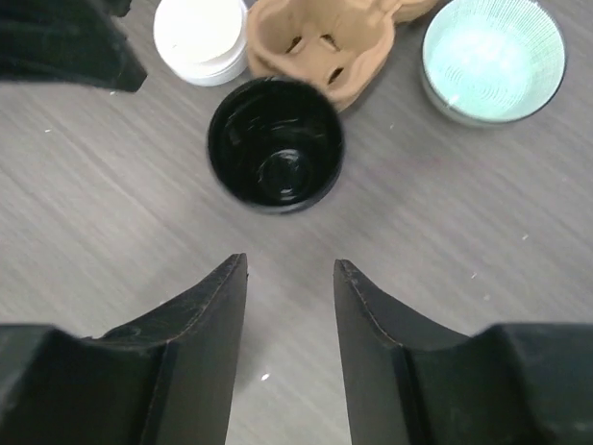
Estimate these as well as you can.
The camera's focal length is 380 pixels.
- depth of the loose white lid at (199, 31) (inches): 13.3
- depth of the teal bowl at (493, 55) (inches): 13.0
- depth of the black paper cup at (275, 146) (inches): 12.7
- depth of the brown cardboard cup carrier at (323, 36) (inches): 13.1
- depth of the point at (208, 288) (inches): 4.2
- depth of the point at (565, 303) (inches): 12.8
